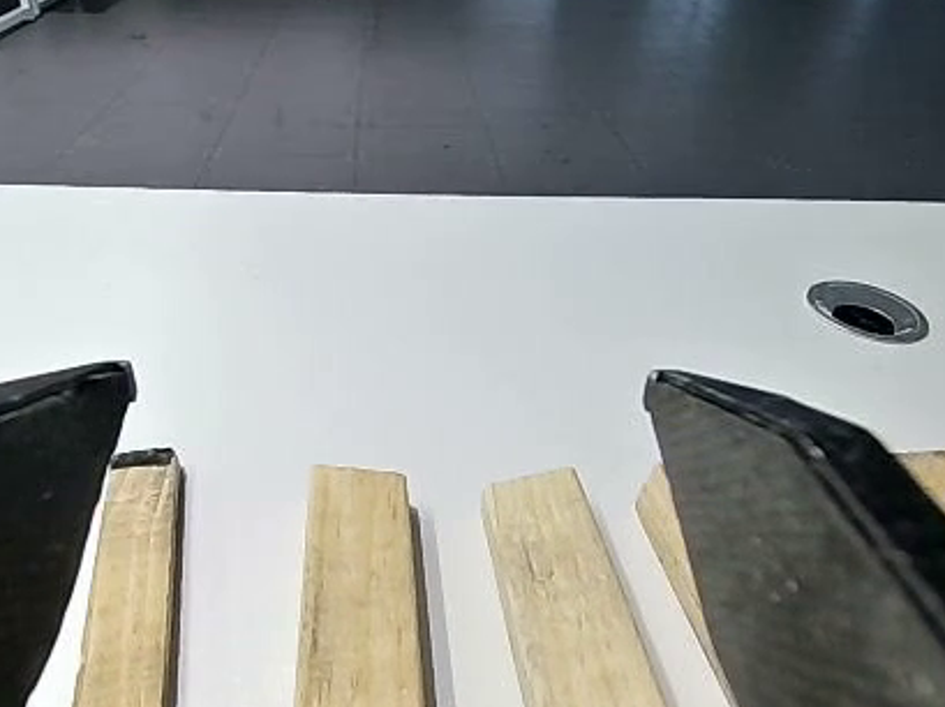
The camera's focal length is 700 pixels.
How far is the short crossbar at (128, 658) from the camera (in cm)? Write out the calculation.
True size ≈ 2.7 cm
Edge pixels: (81, 656), (177, 662)
Apparent size = √((177 − 81)² + (662 − 656)²) = 96 px
Depth = focal length × true size ÷ apparent size = 700 × 2.7 ÷ 96 = 19.7 cm
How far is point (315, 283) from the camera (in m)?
0.384
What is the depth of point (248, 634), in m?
0.223
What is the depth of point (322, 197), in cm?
46.1
